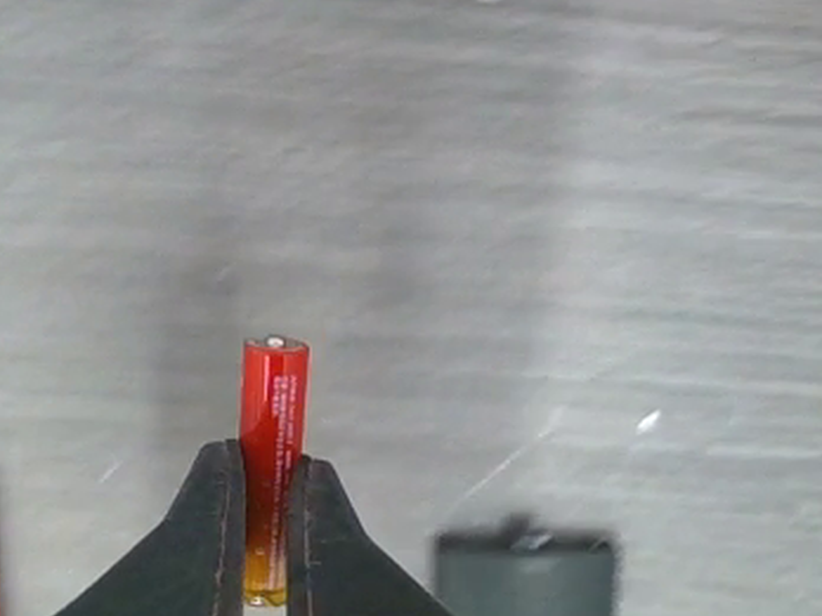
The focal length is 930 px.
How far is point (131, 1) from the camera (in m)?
0.18
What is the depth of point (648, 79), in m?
0.18
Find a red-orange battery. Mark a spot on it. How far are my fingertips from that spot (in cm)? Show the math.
Where the fingertips would meet: pixel (269, 477), depth ~ 14.9 cm
Red-orange battery: pixel (275, 364), depth ~ 13.9 cm
Forward = object depth - fingertip depth = 13.9 - 14.9 = -1.0 cm
Right of the fingertips ~ 0.1 cm
Down from the fingertips ~ -1.8 cm
Straight-line distance = sqrt(forward**2 + right**2 + down**2) = sqrt((-1.0)**2 + 0.1**2 + (-1.8)**2) = 2.1 cm
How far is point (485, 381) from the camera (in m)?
0.19
